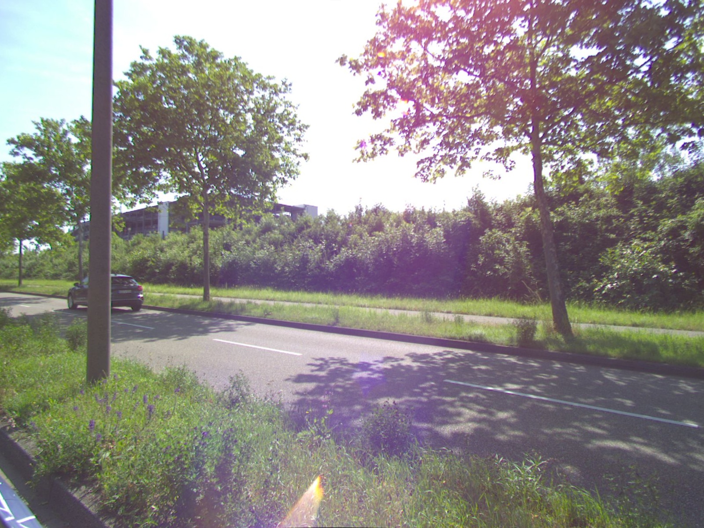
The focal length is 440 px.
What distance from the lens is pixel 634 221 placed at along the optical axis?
22222 mm

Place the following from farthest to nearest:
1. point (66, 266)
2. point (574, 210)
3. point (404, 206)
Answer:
point (66, 266) > point (404, 206) > point (574, 210)

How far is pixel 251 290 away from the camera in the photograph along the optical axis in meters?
31.7

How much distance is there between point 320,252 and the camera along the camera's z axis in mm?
29753

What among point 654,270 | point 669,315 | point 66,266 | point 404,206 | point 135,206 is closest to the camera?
point 669,315

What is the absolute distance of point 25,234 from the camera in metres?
37.0

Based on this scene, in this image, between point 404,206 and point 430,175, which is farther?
point 404,206

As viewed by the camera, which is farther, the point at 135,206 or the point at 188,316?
the point at 135,206

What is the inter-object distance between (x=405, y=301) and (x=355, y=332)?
32.1ft

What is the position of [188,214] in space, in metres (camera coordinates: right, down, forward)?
(-8.20, -2.42, 21.68)

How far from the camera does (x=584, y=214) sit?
2260 centimetres

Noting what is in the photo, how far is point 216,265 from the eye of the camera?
36.5 metres

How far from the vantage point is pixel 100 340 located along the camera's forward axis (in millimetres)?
10135

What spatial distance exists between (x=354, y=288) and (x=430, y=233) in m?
5.74

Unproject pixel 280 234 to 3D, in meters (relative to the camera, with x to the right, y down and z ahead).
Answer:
(-6.41, -2.57, 38.76)

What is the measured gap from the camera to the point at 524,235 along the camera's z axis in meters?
24.0

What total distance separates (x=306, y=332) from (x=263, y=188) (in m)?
11.1

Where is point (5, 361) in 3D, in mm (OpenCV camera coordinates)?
(-4674, 1271, 5771)

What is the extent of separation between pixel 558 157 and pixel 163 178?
1747cm

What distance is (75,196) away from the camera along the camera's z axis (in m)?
30.9

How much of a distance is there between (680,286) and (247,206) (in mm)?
17444

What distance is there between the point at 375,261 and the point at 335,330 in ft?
47.3

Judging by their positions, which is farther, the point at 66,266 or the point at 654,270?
the point at 66,266
